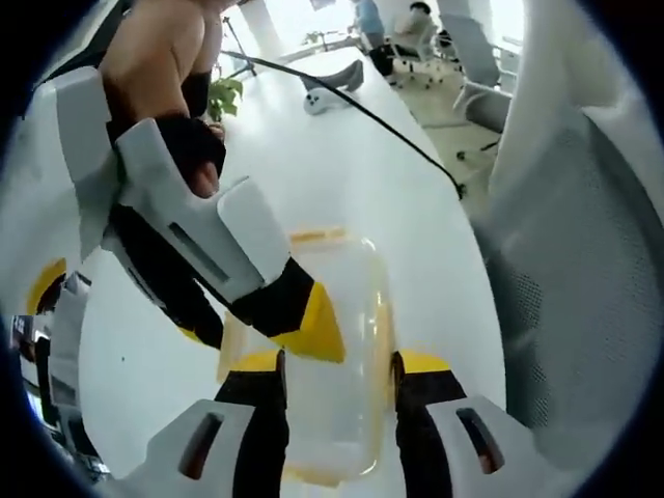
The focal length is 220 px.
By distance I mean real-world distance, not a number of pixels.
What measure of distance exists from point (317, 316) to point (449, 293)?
15.6cm

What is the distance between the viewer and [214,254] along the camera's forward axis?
0.176 ft

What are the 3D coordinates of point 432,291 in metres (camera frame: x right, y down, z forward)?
(0.089, 0.039, 0.192)

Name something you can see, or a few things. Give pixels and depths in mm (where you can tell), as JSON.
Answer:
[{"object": "white table", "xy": [311, 166], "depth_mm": 330}, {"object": "grey mesh chair", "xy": [591, 270]}, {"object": "black cable", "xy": [353, 104]}, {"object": "yellow latch", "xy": [316, 237], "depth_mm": 254}, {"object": "clear plastic container", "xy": [337, 311]}, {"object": "small plant", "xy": [223, 95], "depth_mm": 441}]

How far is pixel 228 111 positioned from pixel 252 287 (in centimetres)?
68.4

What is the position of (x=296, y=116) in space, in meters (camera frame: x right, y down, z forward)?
(-0.103, -0.328, 0.465)

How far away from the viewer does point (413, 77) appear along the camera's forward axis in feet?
7.199

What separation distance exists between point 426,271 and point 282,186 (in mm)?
241

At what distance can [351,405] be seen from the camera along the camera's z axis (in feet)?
0.516

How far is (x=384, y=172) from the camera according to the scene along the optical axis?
28.5cm

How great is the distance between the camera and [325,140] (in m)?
0.365

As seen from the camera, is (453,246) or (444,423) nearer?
(444,423)

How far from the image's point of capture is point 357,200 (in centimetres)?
27.0

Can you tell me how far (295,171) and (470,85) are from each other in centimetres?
90.9

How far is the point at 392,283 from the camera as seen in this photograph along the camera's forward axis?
207mm

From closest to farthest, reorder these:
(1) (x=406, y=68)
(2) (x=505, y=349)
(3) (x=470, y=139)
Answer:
(2) (x=505, y=349)
(3) (x=470, y=139)
(1) (x=406, y=68)

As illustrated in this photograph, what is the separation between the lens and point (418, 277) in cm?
20.3

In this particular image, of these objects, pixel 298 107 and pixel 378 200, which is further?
pixel 298 107
